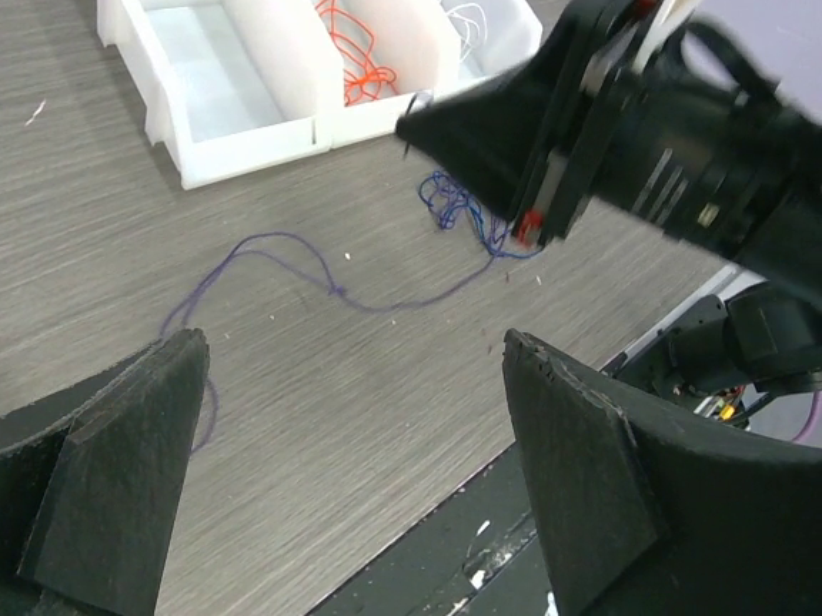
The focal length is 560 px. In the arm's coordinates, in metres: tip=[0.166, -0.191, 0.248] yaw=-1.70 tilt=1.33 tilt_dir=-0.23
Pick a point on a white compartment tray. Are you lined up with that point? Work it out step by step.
White compartment tray: at (240, 70)
Where the gripper would land if lowered vertically: (214, 454)
Gap right in the image ≈ -0.014 m (measured in the arm's xy plane; from this camera angle, the point appears right of the landing spot)
Gap up in the image ≈ 0.301 m
Image right, in the arm's axes = (cos(yaw), sin(yaw)) = (cos(-1.70), sin(-1.70)) = (-0.129, -0.992)
Image up, in the arm's axes = (-sin(yaw), cos(yaw)) = (0.992, -0.129)
Move = gap right * image right + gap up * image up = -0.014 * (-0.129, -0.992) + 0.301 * (0.992, -0.129) = (0.300, -0.025) m
New position = tip + move = (0.166, -0.191) + (0.300, -0.025) = (0.466, -0.216) m
Distance to move = sqrt(0.300^2 + (-0.025)^2) = 0.301 m
Lined up (within 0.02 m)? 0.301 >= 0.02, so no
